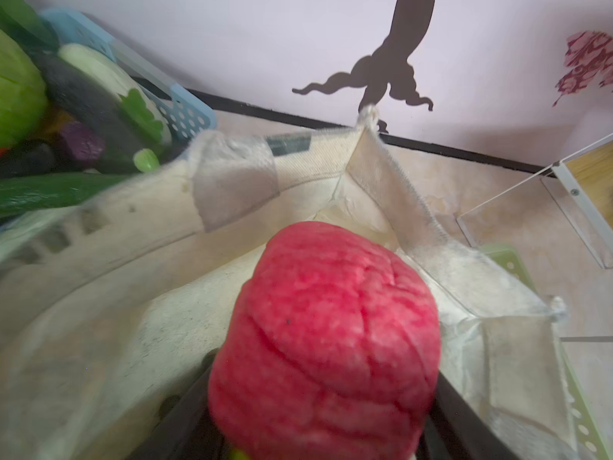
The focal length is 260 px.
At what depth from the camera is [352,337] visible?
65mm

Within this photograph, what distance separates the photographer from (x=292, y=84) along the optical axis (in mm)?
402

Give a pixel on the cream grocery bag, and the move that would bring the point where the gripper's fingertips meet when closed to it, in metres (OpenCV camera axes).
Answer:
(125, 279), offset (-0.080, -0.028, 0.018)

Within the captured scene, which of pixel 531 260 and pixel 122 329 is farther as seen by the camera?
pixel 531 260

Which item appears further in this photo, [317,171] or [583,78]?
[583,78]

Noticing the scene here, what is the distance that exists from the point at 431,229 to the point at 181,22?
0.391 metres

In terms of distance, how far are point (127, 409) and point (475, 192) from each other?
559 mm

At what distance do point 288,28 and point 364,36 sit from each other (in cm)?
10.5

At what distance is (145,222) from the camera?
105mm

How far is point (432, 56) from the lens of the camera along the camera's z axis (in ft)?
1.204

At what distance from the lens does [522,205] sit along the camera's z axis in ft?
1.607

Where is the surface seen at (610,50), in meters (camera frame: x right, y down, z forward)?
(0.464, -0.256, 0.357)

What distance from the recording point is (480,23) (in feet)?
1.068

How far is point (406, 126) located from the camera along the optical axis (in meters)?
0.480

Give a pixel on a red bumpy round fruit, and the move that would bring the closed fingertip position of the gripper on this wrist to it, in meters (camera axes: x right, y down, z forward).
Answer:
(325,334), offset (0.001, -0.023, -0.032)

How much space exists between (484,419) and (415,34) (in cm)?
40.7

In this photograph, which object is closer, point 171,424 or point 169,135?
point 171,424

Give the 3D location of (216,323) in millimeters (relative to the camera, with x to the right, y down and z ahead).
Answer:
(-82, 80, 246)

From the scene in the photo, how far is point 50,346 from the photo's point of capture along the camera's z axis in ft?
0.362
